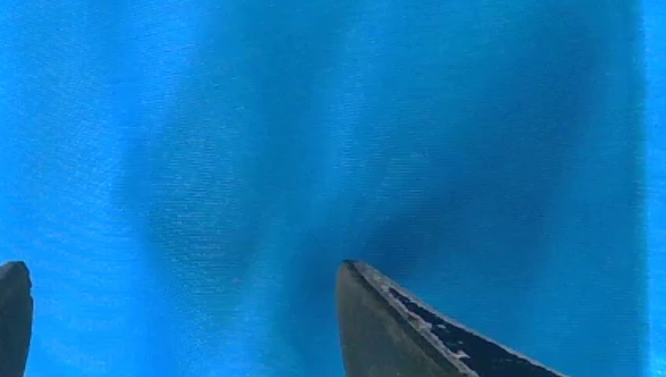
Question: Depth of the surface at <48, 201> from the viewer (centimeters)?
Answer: 17.3cm.

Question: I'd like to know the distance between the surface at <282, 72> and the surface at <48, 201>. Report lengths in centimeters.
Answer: 7.5cm.

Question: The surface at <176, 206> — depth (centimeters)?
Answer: 16.3cm.

